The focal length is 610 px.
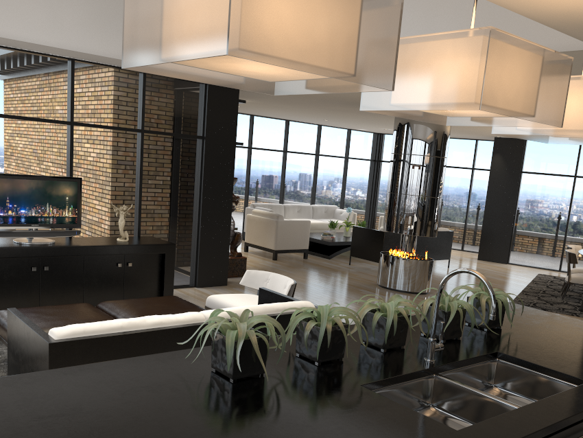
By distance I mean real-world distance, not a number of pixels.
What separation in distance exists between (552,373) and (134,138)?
246 inches

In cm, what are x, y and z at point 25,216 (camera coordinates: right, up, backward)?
(-279, 2, -649)

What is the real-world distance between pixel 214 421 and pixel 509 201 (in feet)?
41.2

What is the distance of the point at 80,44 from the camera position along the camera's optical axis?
6509 mm

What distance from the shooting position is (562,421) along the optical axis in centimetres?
192

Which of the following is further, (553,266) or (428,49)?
(553,266)

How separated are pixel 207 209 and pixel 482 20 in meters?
4.62

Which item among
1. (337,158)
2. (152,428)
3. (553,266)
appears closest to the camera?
(152,428)

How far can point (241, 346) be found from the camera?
201 centimetres

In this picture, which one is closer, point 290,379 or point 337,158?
point 290,379

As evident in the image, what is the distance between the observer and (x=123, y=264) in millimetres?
7001

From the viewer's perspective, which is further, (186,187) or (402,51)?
(186,187)

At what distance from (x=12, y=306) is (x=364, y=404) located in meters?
5.37

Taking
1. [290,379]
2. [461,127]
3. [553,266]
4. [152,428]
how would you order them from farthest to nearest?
[553,266]
[461,127]
[290,379]
[152,428]

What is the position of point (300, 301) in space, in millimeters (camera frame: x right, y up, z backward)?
(65, -624, -4535)

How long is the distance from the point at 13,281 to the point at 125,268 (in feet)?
3.92

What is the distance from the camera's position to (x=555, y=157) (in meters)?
12.8

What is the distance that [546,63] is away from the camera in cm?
216

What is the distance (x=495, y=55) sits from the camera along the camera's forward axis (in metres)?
1.97

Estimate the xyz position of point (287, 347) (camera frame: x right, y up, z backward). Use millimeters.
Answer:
(-16, -534, -2482)

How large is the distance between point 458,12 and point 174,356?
3868 mm

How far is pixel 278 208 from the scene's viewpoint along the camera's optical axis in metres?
13.8

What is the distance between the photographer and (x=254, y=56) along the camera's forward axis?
140cm
